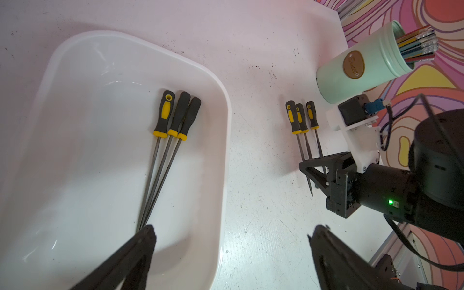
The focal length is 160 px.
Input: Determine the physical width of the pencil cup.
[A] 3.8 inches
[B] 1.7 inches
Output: A
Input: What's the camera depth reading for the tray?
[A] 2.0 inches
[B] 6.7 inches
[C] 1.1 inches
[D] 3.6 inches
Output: B
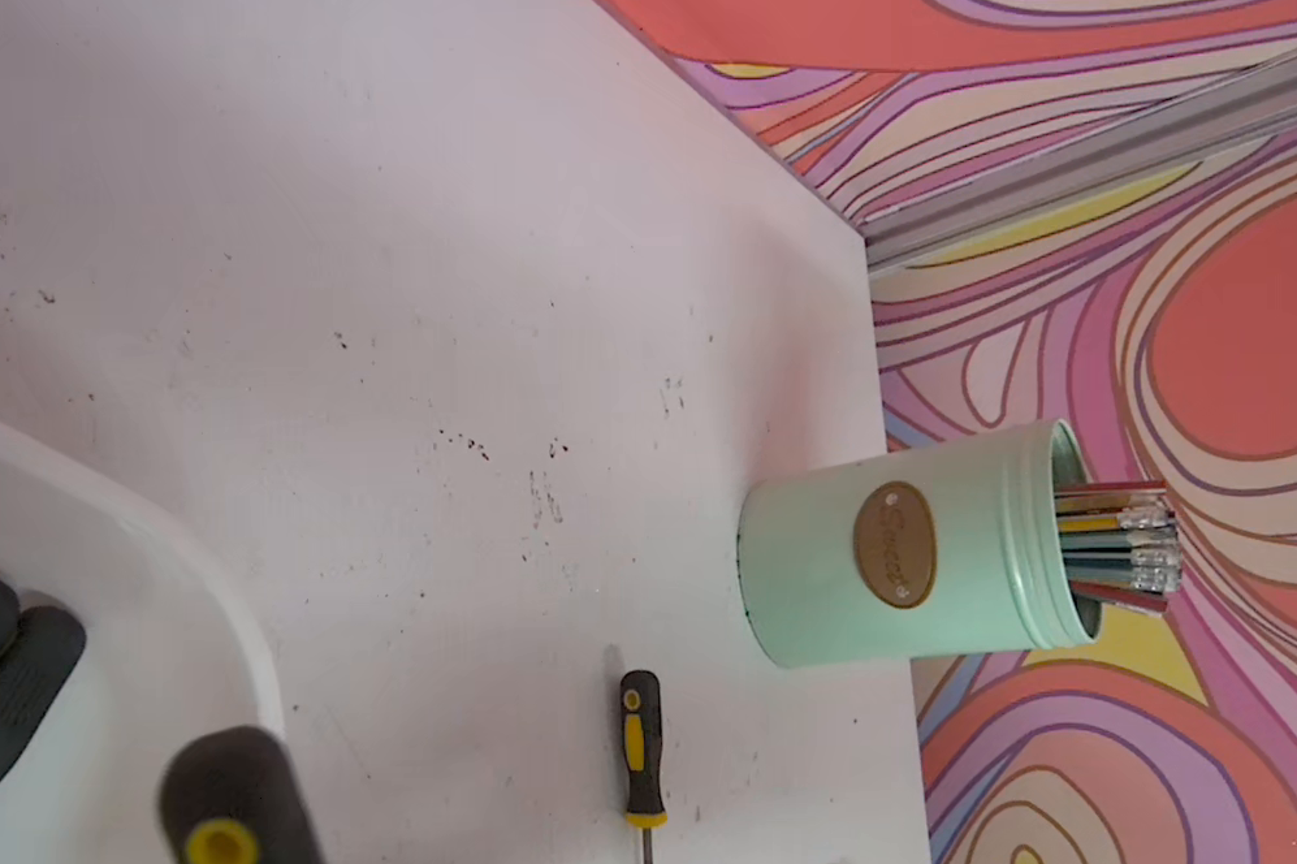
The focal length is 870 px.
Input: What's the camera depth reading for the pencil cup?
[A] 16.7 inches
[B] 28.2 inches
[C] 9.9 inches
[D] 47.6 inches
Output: A
